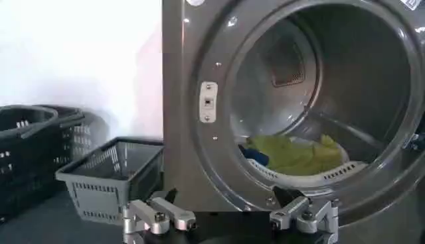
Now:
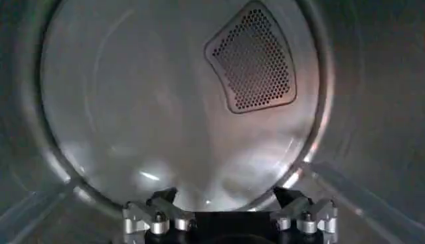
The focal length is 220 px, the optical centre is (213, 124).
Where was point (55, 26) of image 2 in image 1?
hidden
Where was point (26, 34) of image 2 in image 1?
hidden
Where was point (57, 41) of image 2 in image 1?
hidden
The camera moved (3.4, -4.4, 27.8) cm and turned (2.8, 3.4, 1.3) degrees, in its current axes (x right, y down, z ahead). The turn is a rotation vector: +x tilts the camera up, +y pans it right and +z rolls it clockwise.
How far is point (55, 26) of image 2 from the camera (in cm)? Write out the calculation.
Same point in image 1: hidden, so can't triangulate
Estimated depth ≈ 39.4 cm
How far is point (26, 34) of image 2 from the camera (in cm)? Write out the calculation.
Same point in image 1: hidden, so can't triangulate
Estimated depth ≈ 37.3 cm
